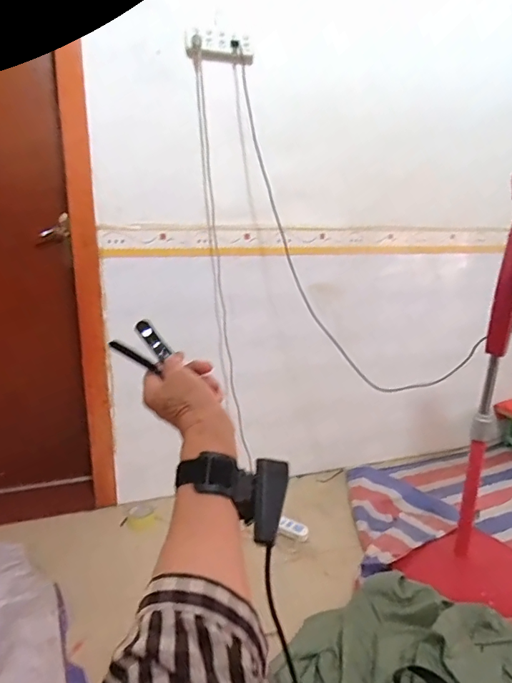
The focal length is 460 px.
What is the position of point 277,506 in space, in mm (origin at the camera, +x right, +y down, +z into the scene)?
(19, 143, 401)

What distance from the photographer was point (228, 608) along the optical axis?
0.297 meters

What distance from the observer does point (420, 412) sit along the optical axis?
2261 mm

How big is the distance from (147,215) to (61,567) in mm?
1232

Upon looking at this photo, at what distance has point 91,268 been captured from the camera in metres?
1.593

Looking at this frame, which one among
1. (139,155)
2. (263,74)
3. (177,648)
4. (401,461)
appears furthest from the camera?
(263,74)

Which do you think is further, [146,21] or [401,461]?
[401,461]

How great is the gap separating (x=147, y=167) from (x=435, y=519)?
158.4 centimetres

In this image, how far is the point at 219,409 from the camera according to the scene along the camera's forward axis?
17.11 inches

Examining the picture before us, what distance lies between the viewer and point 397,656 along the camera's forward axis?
105.9cm

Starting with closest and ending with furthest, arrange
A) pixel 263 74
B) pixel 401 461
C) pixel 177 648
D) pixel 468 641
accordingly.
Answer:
pixel 177 648
pixel 468 641
pixel 401 461
pixel 263 74

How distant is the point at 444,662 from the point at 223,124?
1700mm

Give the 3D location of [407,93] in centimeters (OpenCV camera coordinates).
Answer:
(73.4, -120.2, 223.3)

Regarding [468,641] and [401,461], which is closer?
[468,641]

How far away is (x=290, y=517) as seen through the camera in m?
1.633

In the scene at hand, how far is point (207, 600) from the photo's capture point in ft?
0.964

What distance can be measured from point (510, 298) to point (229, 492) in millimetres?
1033

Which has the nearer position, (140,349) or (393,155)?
(140,349)

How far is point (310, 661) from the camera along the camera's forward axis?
1083 mm

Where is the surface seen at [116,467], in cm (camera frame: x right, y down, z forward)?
(-53.6, 48.4, 176.5)

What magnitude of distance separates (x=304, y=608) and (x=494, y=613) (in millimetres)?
501

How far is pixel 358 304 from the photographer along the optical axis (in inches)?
94.68

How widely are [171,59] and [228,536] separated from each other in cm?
161.9
